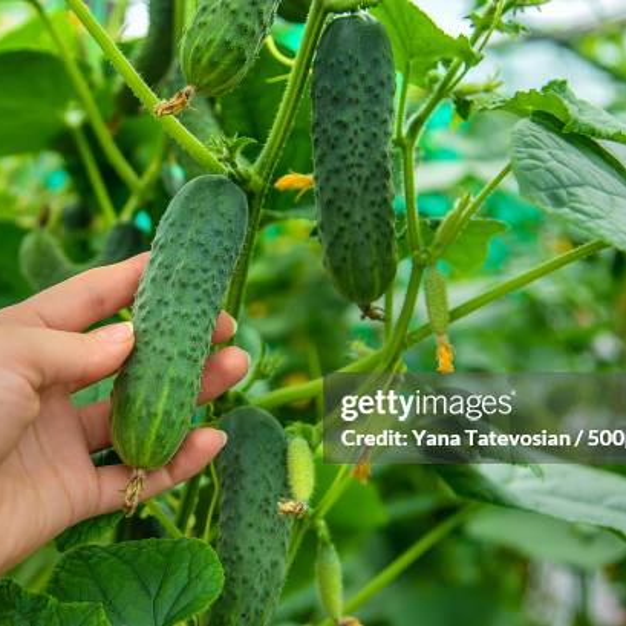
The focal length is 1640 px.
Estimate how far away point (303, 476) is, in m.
0.624
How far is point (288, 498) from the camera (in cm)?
63.0
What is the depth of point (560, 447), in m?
0.829
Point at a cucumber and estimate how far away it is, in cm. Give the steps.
Pixel: (176, 323)
Edge pixels: (127, 507), (216, 176)
Span in the image = √((216 − 127)² + (507 − 176)²) = 343 px
Physical span ≈ 12.3 cm
Distance = focal length × physical span ÷ span in the image = 1640 × 12.3 ÷ 343 = 58.8 cm
